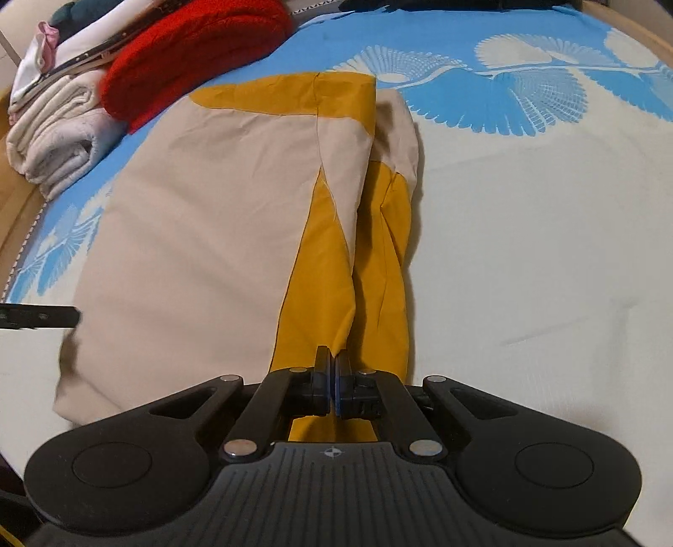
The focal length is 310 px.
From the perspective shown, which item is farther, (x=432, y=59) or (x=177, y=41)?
(x=177, y=41)

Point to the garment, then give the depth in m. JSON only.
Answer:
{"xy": [202, 219], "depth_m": 0.217}

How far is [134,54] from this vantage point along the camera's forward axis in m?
0.535

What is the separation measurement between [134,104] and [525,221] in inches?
39.27

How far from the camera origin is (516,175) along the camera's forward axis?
226mm

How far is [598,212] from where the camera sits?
182mm

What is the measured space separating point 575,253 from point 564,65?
36.0 cm

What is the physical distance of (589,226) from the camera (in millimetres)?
181

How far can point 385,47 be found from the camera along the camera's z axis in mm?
446

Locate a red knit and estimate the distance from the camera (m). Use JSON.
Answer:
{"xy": [189, 55], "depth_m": 0.597}

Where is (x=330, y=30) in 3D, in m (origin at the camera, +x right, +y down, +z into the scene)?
(-0.011, -0.631, 0.603)

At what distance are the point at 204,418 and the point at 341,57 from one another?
0.608m

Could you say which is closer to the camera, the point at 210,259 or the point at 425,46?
the point at 210,259

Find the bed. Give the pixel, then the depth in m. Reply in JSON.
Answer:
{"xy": [526, 253], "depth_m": 0.192}

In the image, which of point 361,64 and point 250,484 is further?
point 361,64

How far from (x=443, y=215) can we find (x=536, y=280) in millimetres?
88

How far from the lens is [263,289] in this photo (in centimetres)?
17.8

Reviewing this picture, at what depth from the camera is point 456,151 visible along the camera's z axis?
262 mm

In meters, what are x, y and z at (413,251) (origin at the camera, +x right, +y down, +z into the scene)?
(0.057, -0.023, 0.225)

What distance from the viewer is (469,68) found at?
0.336 meters
